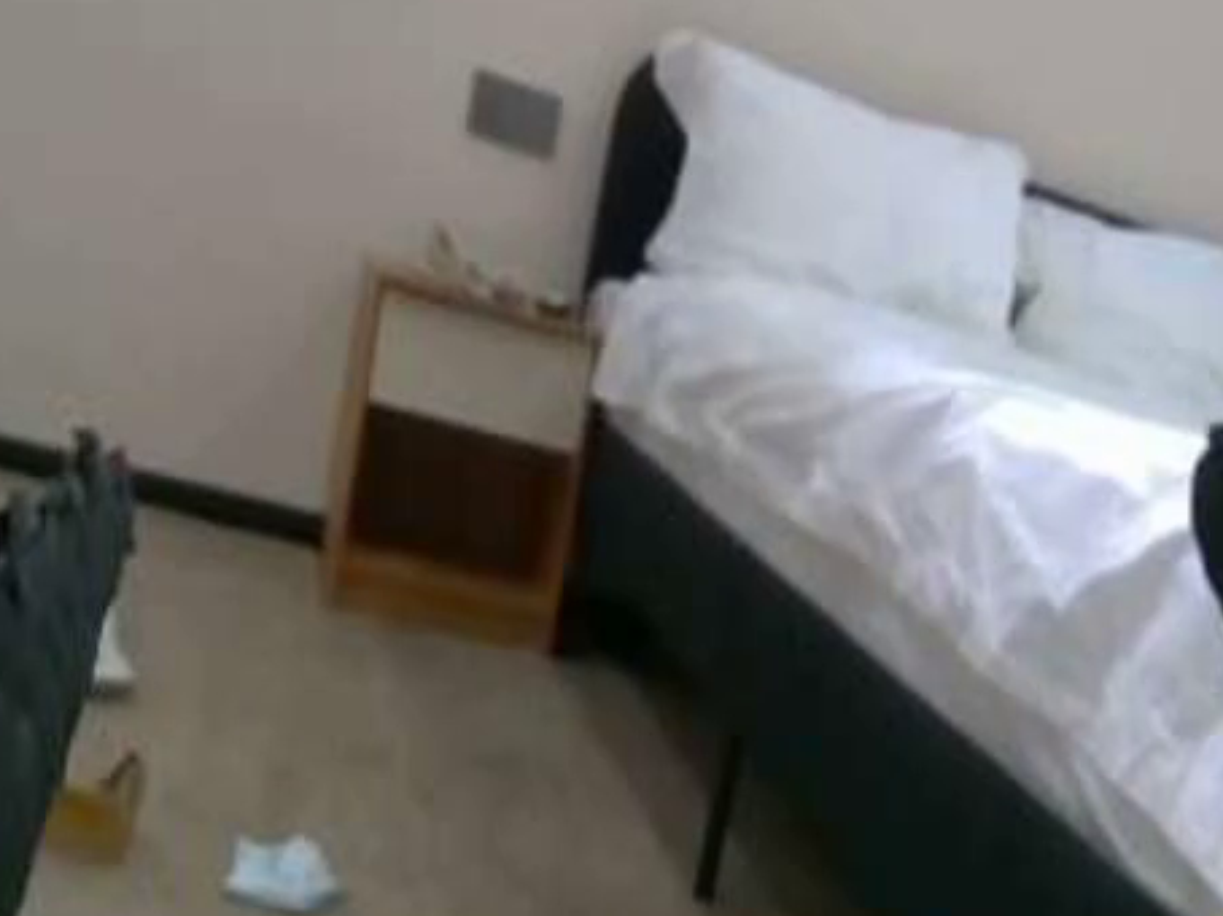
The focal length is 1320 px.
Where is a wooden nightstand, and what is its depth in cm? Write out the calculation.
Pixel: (470, 394)
Edges: (336, 434), (578, 476)
Apparent size = sqrt((578 - 336)^2 + (476 - 434)^2) = 246 px
Real size ≈ 41.9 cm
Distance from the camera = focal length * real size / apparent size = 1320 * 41.9 / 246 = 224.8 cm
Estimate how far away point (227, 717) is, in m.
1.72
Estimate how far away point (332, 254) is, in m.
2.46
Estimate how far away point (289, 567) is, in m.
2.35
